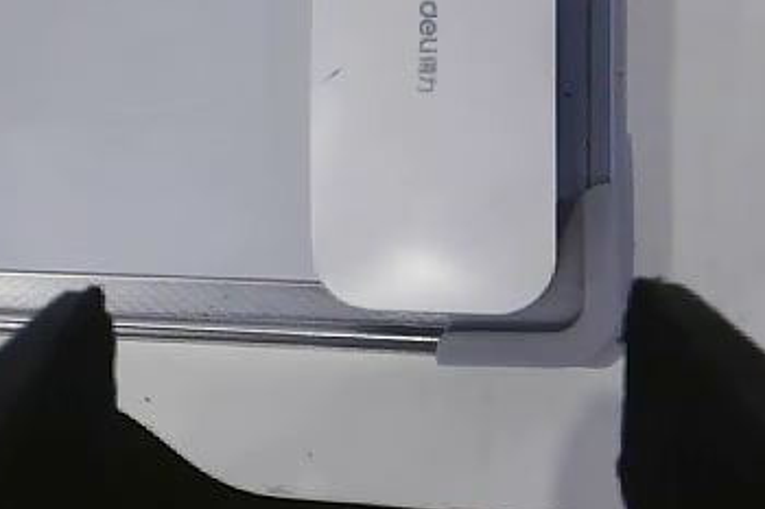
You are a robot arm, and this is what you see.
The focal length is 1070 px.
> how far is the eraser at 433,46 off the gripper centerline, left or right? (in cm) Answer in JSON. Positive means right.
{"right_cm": 2.1}
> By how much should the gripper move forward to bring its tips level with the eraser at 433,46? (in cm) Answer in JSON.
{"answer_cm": 15.3}
